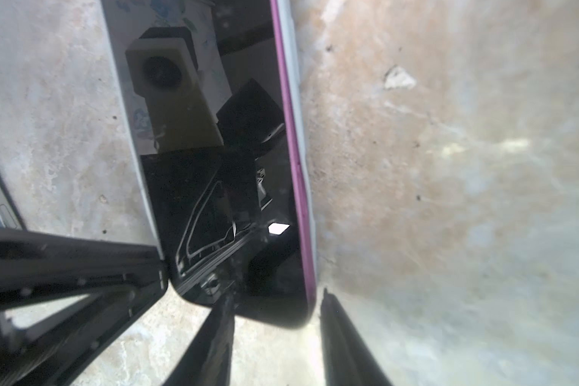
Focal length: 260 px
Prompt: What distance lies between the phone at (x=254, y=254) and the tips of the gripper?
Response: My estimate: 2.2cm.

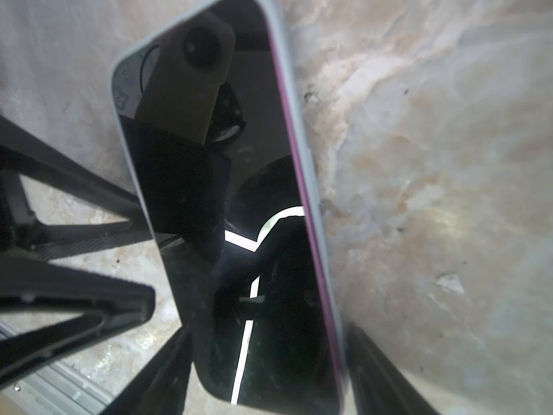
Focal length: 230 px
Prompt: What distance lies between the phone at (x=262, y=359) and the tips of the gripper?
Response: My estimate: 2.2cm.

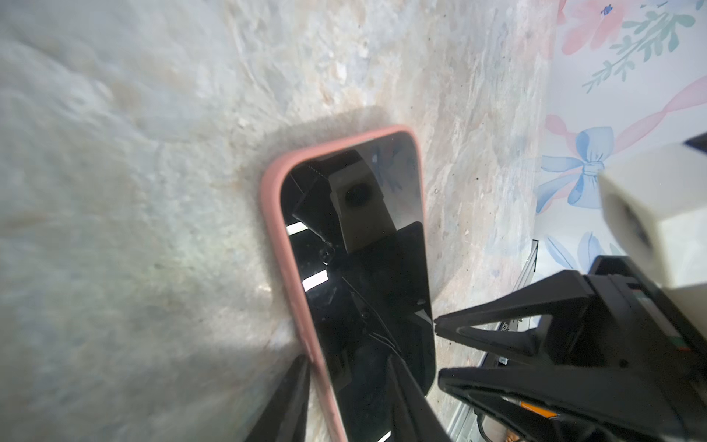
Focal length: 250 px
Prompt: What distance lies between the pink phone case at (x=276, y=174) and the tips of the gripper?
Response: My estimate: 7.2cm.

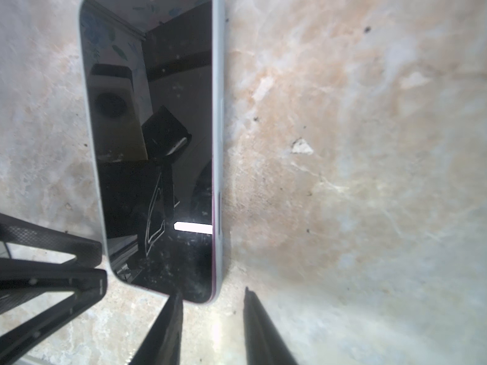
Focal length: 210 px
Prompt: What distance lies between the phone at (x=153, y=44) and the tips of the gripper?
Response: My estimate: 11.8cm.

